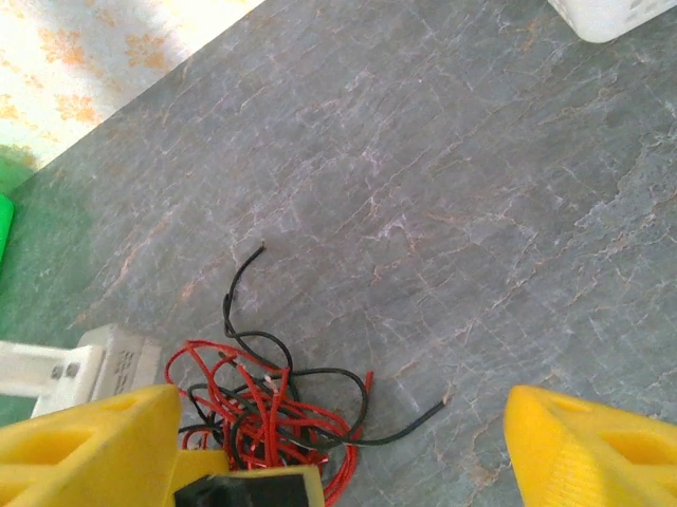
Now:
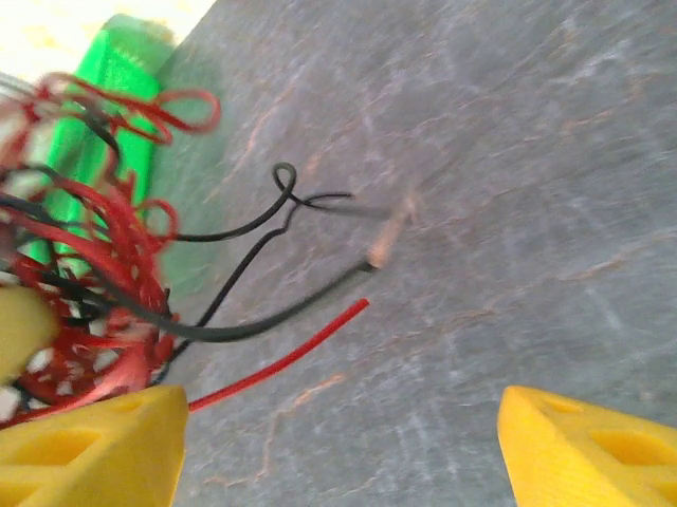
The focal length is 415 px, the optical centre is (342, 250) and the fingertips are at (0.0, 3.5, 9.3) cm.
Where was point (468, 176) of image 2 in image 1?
[316, 304]
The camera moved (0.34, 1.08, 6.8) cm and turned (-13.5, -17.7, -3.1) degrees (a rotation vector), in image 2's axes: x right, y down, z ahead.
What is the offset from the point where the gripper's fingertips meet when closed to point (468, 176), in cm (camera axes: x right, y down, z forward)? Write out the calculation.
In image 1: (316, 304)
Lens distortion: small
Without the rotation = (316, 304) rotated by (13.5, 17.7, 3.1) degrees = (447, 207)
Disparity in y = 207 - 176 = 31 px
Pixels from centre = 207 - 250 = -43 px
Depth = (focal length * move down - pixels from centre * move ahead) / disparity = (415 * 1.08 - (-43) * 6.8) / 31 = (448.2 - (-292.4)) / 31 = 740.6 / 31 = 23.9 cm
Right of the camera = (x - centre x) * depth / focal length = (468 - 342) * 23.9 / 415 = 7.3 cm
Down from the camera = (y - centre y) * depth / focal length = (176 - 250) * 23.9 / 415 = -4.3 cm
From the fingertips = (right, down, depth) - fingertips = (7.3, -4.3, 23.9) - (0.0, 3.5, 9.3) = (7.3, -7.8, 14.6) cm
Would closing now pinch that exact spot? no
